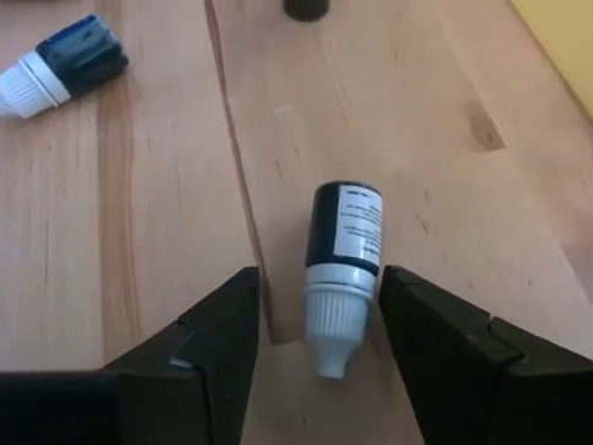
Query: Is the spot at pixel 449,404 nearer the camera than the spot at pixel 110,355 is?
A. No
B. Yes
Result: B
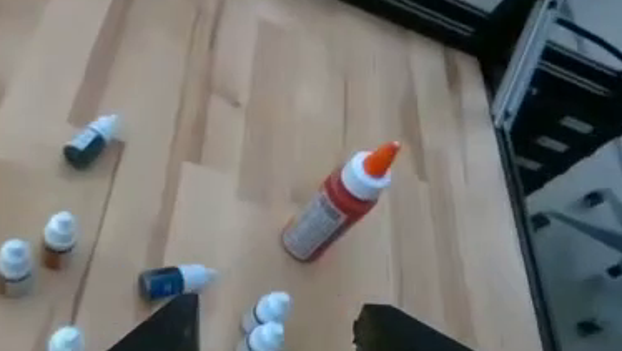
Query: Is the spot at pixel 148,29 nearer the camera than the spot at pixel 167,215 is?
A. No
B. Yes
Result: A
